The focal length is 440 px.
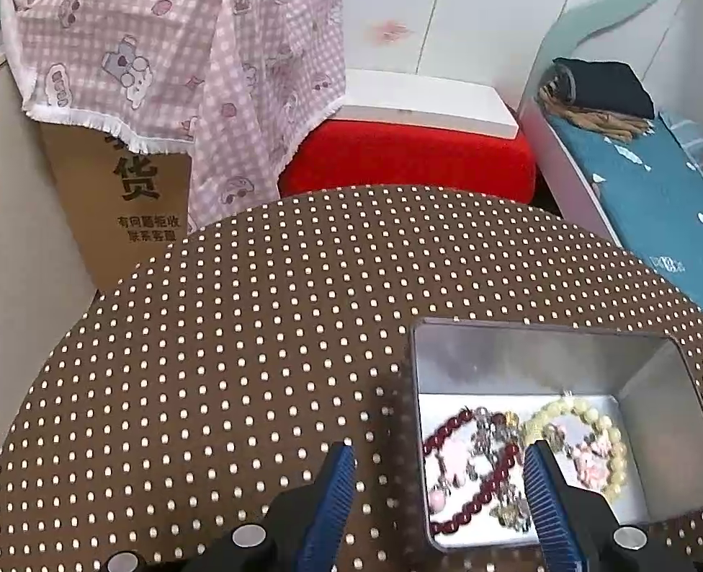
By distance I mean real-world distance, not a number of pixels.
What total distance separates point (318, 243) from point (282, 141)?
2.307 ft

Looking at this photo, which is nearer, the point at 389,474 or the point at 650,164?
the point at 389,474

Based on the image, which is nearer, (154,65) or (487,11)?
(154,65)

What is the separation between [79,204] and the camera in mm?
857

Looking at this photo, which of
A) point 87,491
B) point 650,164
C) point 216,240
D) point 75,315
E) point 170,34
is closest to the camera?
point 87,491

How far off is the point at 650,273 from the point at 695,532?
22.8 cm

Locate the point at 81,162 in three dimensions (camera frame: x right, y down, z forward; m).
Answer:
(-0.570, -0.266, 0.779)

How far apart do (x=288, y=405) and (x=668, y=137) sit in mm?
1688

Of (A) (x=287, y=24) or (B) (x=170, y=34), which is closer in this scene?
(B) (x=170, y=34)

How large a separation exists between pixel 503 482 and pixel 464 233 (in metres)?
0.192

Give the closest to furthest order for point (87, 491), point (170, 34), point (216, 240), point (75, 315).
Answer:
point (87, 491), point (216, 240), point (170, 34), point (75, 315)

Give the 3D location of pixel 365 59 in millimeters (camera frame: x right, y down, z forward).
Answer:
(14, -750, 1346)

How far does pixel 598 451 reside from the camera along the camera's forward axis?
207mm

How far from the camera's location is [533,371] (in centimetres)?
21.3

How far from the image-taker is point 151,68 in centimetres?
60.5

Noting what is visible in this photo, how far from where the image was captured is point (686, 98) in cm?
125.8

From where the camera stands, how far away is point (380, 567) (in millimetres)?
174

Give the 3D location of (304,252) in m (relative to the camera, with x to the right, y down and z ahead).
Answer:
(-0.033, -0.023, 0.306)

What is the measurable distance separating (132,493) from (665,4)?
5.829ft

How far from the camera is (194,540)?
0.177m

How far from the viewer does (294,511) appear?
86 millimetres

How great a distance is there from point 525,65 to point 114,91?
1.266m

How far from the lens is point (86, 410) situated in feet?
0.711
